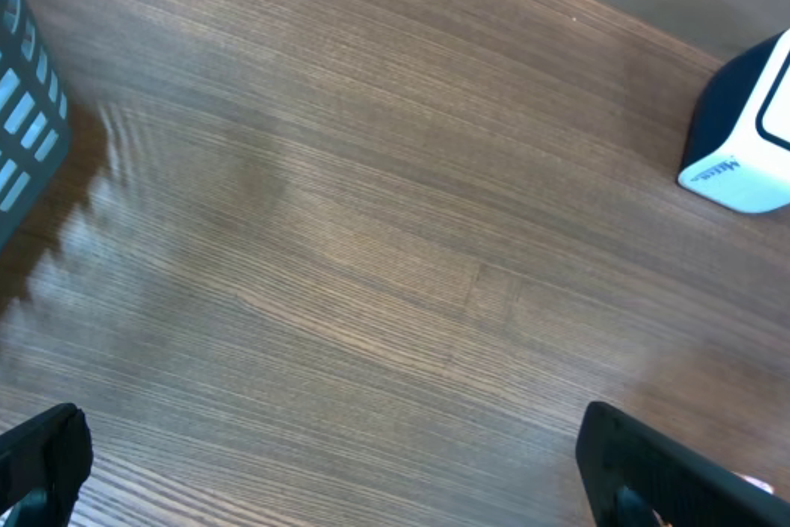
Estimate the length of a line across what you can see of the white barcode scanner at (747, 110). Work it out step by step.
Actual span ≈ 13.0 cm
Endpoints: (747, 53), (747, 212)
Apparent span = 212 − 53 = 159 px
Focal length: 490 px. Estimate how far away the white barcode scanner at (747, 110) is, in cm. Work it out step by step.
Depth = focal length × actual span ÷ apparent span = 490 × 13.0 ÷ 159 = 40.1 cm
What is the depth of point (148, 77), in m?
0.368
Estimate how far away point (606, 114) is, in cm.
42.7
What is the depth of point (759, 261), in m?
0.425
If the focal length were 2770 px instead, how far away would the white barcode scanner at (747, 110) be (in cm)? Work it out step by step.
Depth = focal length × actual span ÷ apparent span = 2770 × 13.0 ÷ 159 = 226.5 cm
